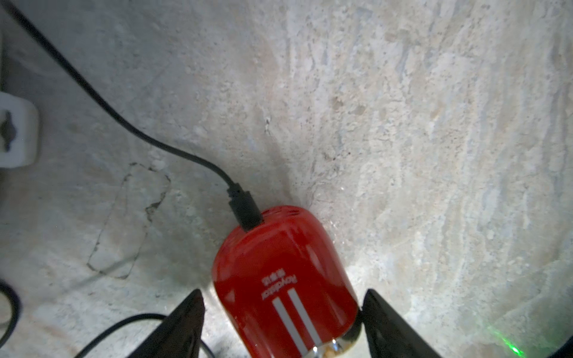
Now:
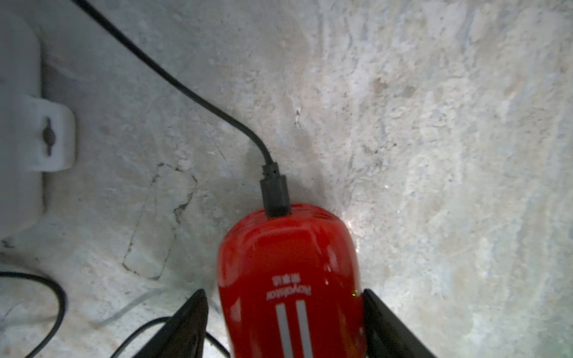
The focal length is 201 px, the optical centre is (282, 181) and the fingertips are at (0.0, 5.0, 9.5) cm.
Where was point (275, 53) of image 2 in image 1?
[247, 68]
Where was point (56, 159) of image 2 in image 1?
[16, 155]
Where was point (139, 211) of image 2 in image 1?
[108, 209]
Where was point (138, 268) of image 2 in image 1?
[105, 267]
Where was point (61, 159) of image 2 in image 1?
[22, 155]
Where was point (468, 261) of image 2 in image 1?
[406, 251]
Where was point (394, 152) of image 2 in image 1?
[348, 159]
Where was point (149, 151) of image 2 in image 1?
[121, 150]
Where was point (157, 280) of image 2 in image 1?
[125, 279]
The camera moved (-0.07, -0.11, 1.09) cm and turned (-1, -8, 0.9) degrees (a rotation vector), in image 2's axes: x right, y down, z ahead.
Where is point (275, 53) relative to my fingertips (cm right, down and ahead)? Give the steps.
Same point in image 1: (247, 68)
Lens distortion: small, but non-square pixels can throw off triangulation
Depth by eye ~ 8.6 cm
Right of the camera ~ -0.3 cm
Down from the camera ~ -5.2 cm
From the fingertips = (right, down, depth) - fingertips = (-0.3, -5.2, 8.6) - (0.0, 5.0, 9.5) = (-0.3, -10.2, -0.9) cm
Between the fingers? no
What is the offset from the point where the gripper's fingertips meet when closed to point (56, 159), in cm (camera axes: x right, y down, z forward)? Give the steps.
Same point in image 1: (16, 155)
Lens distortion: small
With the camera's turn undone = (16, 155) rotated by (1, 8, -0.9) degrees = (81, 159)
Parallax in x = 81 - 56 = 25 px
Pixels from centre = 81 - 282 = -201 px
Depth = (focal length * move right - pixels from centre * move ahead) / parallax = (201 * (-0.07) - (-201) * 1.09) / 25 = (-14.07 - (-219.09)) / 25 = 205.02 / 25 = 8.2 cm
Right of the camera = (x - centre x) * depth / focal length = (56 - 282) * 8.2 / 201 = -9.2 cm
Down from the camera = (y - centre y) * depth / focal length = (159 - 181) * 8.2 / 201 = -0.9 cm
From the fingertips = (right, down, depth) - fingertips = (-9.2, -0.9, 8.2) - (0.0, 5.0, 9.5) = (-9.2, -5.9, -1.3) cm
Between the fingers? no
